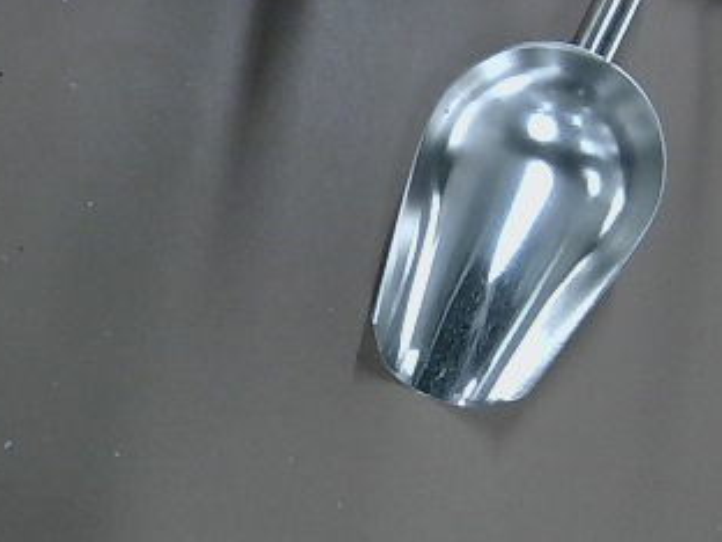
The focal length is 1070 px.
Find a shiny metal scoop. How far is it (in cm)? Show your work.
Pixel: (528, 207)
Edges: (472, 69), (660, 195)
Size in pixels = sqrt((660 - 472)^2 + (195 - 69)^2) = 226 px
Physical size ≈ 8.9 cm
Distance from the camera = focal length * physical size / size in pixels = 1070 * 8.9 / 226 = 42.1 cm
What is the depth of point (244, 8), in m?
0.47
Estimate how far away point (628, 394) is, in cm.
44.8
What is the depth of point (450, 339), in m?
0.43
